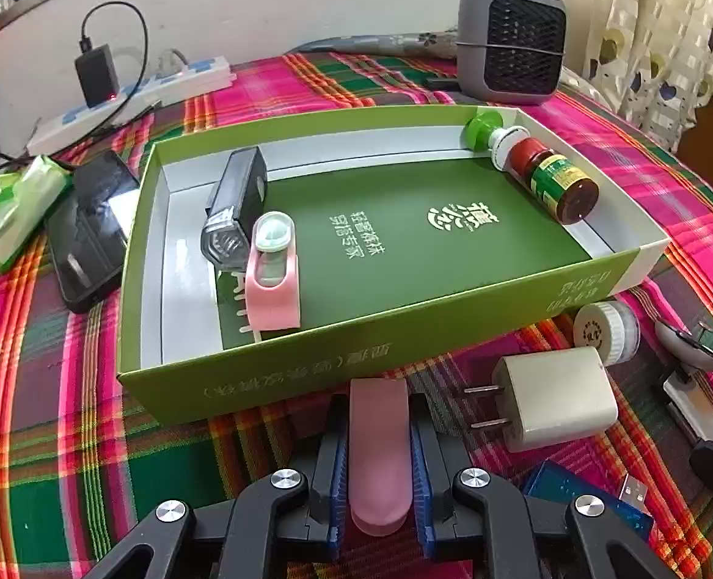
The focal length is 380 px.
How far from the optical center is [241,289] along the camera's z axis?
149 mm

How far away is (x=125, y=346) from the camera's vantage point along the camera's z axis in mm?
92

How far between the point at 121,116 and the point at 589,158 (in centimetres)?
45.0

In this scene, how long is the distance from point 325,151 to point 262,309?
123 millimetres

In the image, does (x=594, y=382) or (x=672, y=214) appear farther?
(x=672, y=214)

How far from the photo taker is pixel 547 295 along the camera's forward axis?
0.126 meters

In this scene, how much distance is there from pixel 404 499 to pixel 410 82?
381 mm

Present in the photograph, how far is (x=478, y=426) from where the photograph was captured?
0.118 metres

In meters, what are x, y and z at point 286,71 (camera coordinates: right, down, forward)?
(-0.083, -0.255, 0.381)

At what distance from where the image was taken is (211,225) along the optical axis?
0.137 metres

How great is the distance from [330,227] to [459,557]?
147 mm

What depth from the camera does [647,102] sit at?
554mm

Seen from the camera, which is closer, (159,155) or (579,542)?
(579,542)

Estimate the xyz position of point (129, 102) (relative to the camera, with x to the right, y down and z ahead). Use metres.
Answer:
(-0.241, -0.200, 0.310)

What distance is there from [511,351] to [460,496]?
0.082 metres

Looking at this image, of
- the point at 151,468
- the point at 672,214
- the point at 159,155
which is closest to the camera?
the point at 151,468

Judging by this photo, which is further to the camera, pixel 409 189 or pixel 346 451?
pixel 409 189

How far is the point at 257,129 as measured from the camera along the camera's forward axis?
186 millimetres

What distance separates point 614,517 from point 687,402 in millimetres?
105

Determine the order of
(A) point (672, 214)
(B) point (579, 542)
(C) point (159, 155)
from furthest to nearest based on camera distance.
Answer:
(A) point (672, 214)
(C) point (159, 155)
(B) point (579, 542)

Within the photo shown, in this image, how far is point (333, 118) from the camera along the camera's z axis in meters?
0.197

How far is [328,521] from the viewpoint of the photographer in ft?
0.220

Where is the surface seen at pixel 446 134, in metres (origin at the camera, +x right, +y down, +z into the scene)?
(0.057, -0.101, 0.226)
